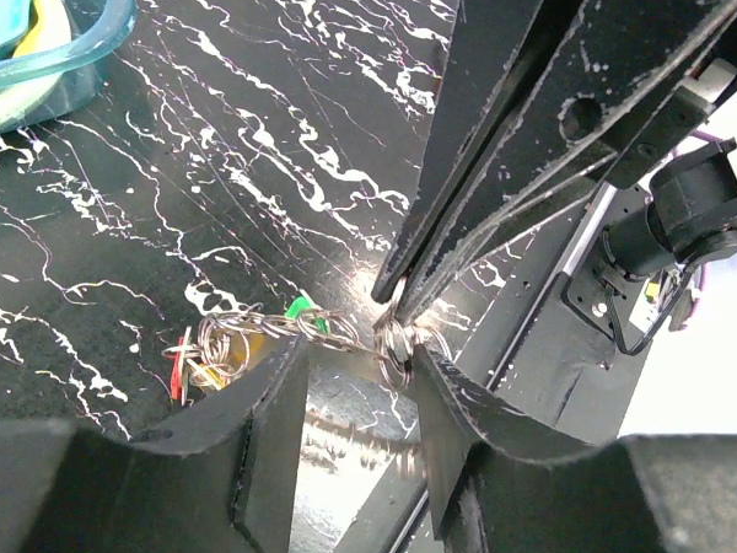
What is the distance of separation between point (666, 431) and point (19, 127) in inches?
24.06

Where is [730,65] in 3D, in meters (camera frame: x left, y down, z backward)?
(-0.082, -0.047, -0.107)

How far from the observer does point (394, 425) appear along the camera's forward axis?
1.212 ft

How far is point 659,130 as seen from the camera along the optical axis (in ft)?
0.40

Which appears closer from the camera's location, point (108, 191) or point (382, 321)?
point (382, 321)

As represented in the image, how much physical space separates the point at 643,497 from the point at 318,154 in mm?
428

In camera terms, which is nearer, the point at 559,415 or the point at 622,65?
the point at 622,65

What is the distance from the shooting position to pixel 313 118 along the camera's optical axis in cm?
45.3

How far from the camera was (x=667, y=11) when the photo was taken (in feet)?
0.25

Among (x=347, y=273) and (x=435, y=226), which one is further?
(x=347, y=273)

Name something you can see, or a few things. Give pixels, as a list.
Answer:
- ring [399, 345]
- keys [227, 348]

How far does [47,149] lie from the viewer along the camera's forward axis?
1.198ft

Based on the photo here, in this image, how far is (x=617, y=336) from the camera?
454mm

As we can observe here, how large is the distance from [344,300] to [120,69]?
0.28 metres

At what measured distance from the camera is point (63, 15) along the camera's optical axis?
386 mm

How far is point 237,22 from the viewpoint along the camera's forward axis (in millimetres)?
468

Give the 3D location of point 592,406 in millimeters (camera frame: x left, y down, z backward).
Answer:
(-202, 117, -426)

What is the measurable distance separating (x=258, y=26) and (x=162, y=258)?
26.2 centimetres
